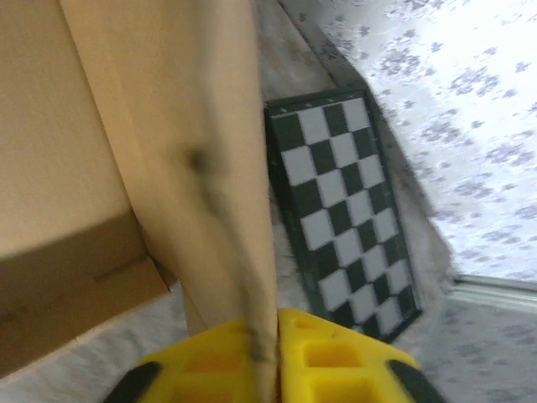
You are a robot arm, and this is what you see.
How far up or down in the gripper frame must the TCP shift to be aligned with the cardboard at <65, 67>?
up: 0.060 m
how far left or right do the fingers have to go to be in line with the cardboard at <65, 67>
left: 0.140 m
how far do the fingers have to go forward to get to the cardboard at <65, 67>
0.171 m
gap between jaw tips and the black-and-white checkered board at <344, 209>?
0.339 m
